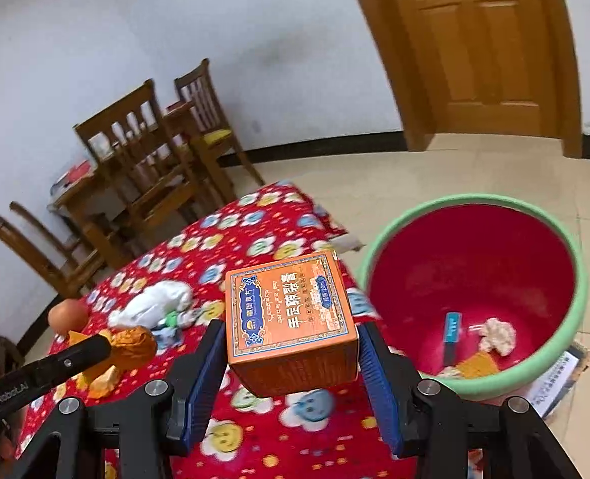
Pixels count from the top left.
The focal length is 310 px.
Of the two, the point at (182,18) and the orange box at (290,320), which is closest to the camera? the orange box at (290,320)
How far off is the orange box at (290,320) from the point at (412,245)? 30 cm
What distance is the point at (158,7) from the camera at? 175 cm
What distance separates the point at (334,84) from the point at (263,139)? 80 cm
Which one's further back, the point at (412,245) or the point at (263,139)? the point at (263,139)
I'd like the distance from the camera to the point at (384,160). 165 cm
